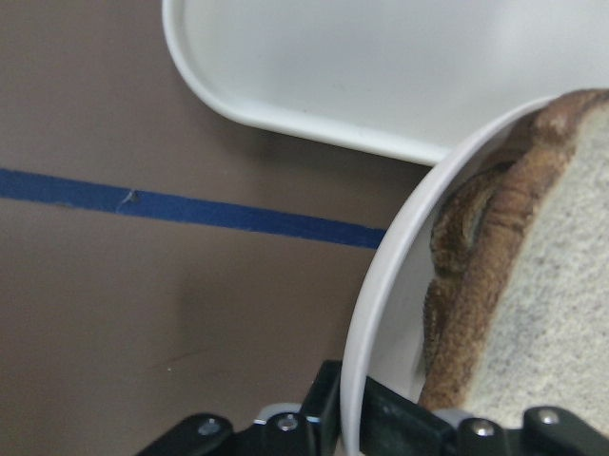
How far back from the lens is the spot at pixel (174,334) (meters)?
0.173 m.
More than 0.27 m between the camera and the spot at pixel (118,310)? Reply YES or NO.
NO.
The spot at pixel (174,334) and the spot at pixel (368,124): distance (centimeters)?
11.6 cm.
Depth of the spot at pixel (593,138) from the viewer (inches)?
5.5 in.
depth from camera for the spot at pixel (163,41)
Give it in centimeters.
14.9 cm.
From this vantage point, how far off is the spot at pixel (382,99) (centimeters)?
18.4 cm.
